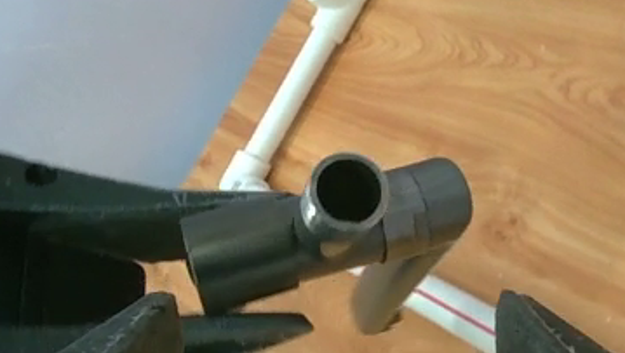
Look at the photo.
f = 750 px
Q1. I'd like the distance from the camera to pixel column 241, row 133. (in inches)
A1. About 29.8 inches from the camera.

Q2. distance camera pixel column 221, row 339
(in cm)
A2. 21.7 centimeters, roughly.

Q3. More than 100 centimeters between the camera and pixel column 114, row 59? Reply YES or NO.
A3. NO

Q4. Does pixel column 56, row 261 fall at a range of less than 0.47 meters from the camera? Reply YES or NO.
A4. YES

